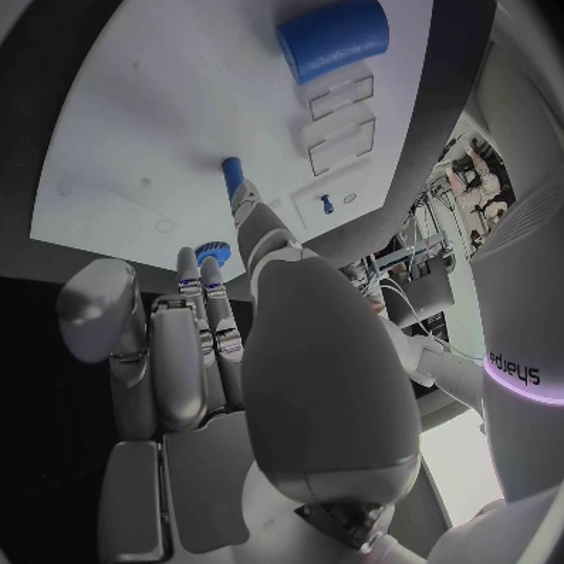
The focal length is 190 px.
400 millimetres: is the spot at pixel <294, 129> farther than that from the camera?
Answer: No.
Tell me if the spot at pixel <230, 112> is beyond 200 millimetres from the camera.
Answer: No.
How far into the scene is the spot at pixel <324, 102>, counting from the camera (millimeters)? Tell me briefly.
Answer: From where the picture was taken, the spot at pixel <324, 102> is about 128 millimetres away.
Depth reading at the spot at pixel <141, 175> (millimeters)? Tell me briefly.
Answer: From the viewpoint of this photo, the spot at pixel <141, 175> is 128 millimetres away.
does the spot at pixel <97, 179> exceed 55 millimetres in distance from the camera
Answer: Yes.
